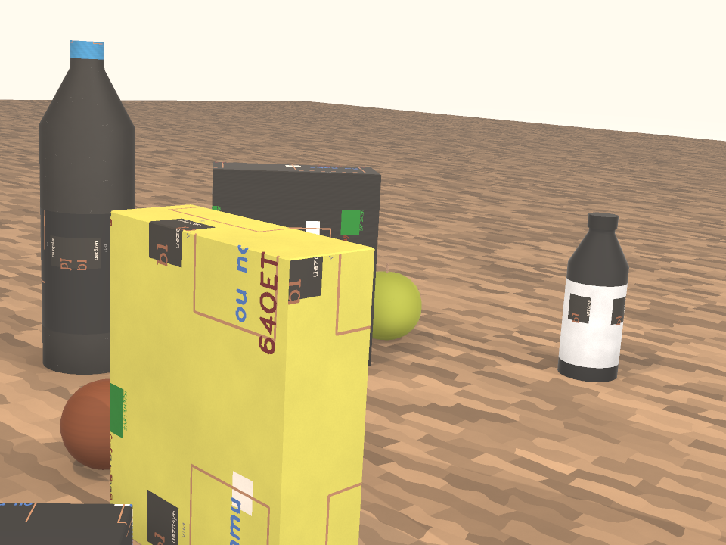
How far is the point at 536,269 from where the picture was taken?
1558mm

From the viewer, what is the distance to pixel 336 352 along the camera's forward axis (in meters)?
0.531

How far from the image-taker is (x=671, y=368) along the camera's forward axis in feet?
3.513

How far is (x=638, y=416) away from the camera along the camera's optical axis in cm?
91.5

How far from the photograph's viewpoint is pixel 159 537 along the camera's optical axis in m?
0.613

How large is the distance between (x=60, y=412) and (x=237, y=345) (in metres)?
0.377

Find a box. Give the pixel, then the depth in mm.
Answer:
(237, 378), 537 mm

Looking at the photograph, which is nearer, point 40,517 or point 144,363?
point 40,517

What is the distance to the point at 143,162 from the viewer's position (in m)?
2.710

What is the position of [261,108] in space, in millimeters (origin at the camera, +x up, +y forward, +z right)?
(925, 5608, -574)

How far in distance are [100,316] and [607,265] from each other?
19.55 inches

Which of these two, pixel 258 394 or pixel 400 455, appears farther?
pixel 400 455

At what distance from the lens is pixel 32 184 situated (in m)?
2.187

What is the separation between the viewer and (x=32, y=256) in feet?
4.767

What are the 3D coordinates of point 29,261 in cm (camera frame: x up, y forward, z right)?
(1.6, 142.2, -47.8)

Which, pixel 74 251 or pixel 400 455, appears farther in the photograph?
pixel 74 251

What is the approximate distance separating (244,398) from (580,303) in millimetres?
545

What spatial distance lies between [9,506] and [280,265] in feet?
0.641
